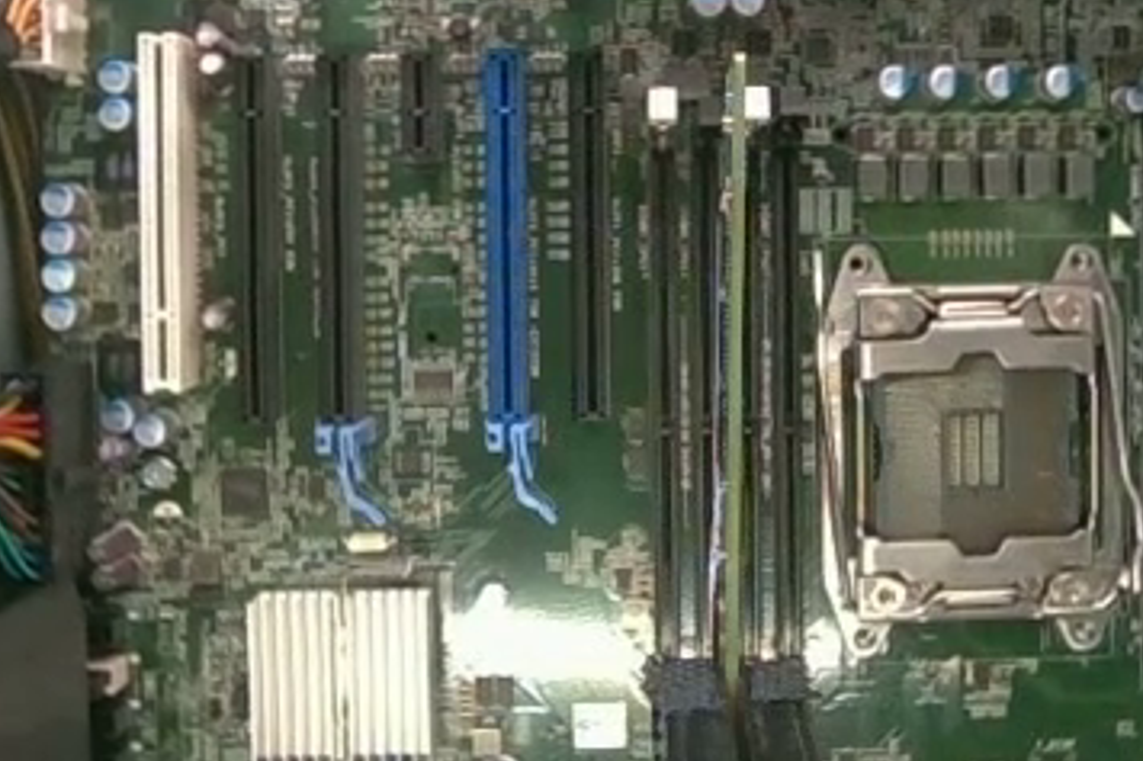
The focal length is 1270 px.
Question: Take the CPU socket as the reference point: in the frame, is the motherboard at x=544, y=261 up or down from it?
[A] up
[B] down
Answer: A

Question: Does the CPU socket measure over 8 in across?
[A] Yes
[B] No
Answer: B

Question: When the motherboard at x=544, y=261 is moved to the CPU socket, does it go right or left in the photo?
[A] left
[B] right
Answer: B

